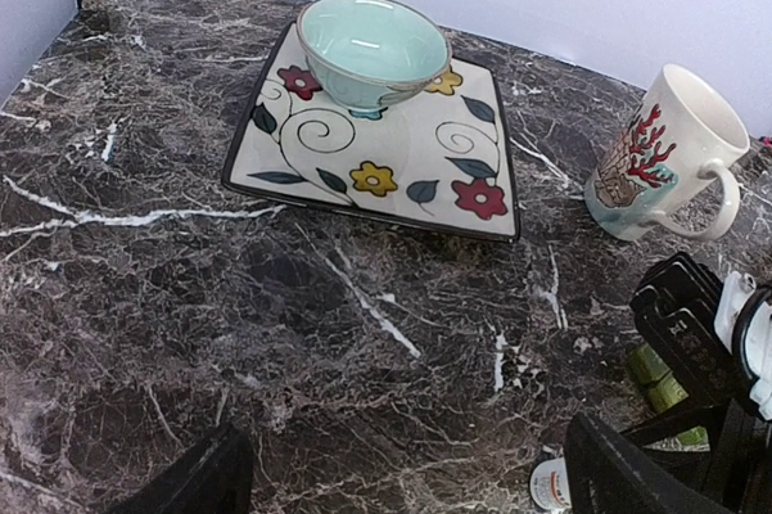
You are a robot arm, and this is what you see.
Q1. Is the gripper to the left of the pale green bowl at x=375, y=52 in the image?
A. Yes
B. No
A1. B.

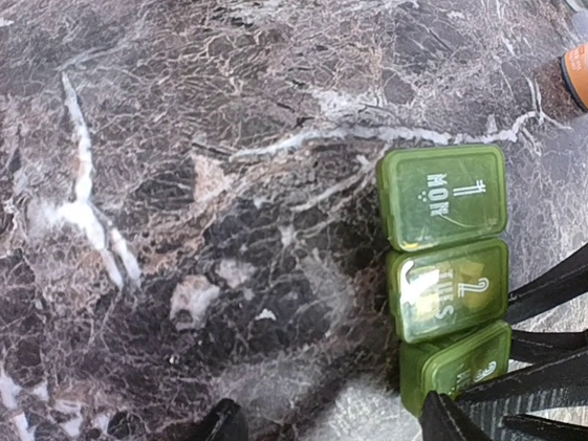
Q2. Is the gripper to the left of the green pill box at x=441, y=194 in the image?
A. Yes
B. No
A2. A.

